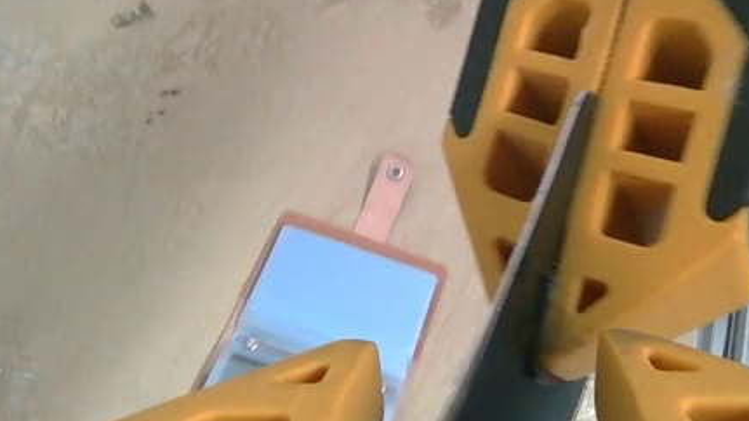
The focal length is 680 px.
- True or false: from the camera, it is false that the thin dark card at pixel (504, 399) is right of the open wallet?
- false
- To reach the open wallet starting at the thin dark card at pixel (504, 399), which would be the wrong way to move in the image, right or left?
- right
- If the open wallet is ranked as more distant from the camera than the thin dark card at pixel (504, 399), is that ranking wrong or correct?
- correct
